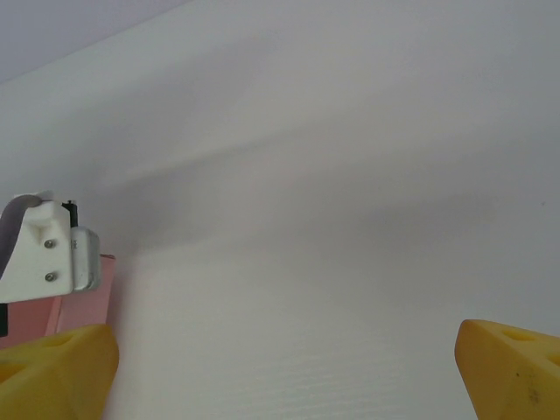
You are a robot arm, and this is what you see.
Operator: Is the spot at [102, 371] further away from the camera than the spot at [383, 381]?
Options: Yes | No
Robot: No
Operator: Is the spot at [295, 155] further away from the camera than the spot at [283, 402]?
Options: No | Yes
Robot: Yes
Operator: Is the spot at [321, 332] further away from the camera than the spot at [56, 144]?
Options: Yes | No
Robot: No
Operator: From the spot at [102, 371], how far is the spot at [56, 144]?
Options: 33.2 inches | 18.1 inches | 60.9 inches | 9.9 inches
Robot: 18.1 inches
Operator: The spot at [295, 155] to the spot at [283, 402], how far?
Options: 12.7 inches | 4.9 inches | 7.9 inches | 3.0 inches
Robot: 7.9 inches
